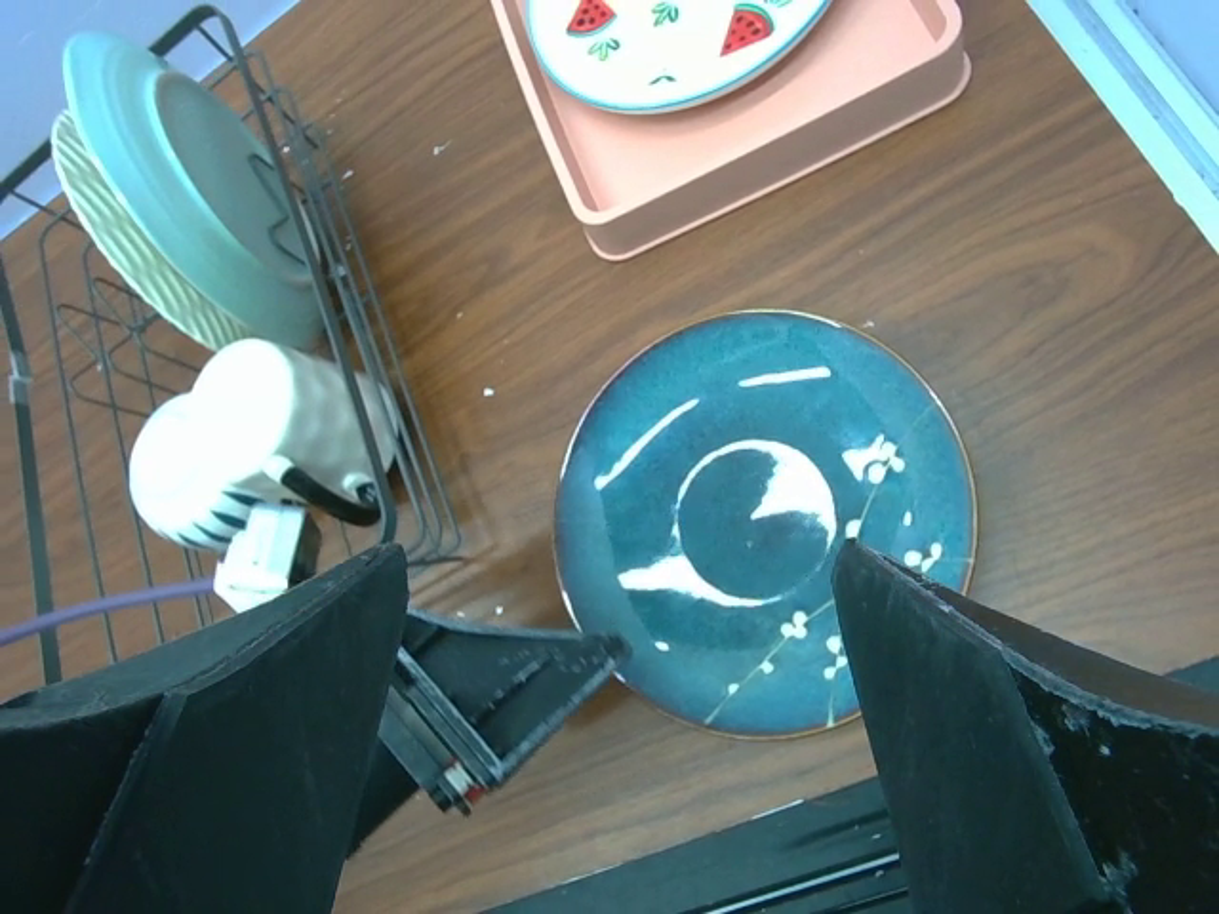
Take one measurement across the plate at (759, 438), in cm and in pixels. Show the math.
Real size ~ 21.1 cm
Edge pixels: (623, 676), (896, 356)
Size in the image = sqrt((896 - 623)**2 + (676 - 356)**2) = 421 px
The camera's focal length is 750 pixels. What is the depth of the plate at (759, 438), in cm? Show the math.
Distance from the camera = focal length * real size / size in the image = 750 * 21.1 / 421 = 37.6 cm
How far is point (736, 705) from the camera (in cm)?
36.7
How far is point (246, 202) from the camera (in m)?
0.445
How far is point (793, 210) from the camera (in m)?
0.427
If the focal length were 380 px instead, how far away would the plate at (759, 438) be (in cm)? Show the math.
Distance from the camera = focal length * real size / size in the image = 380 * 21.1 / 421 = 19.0 cm
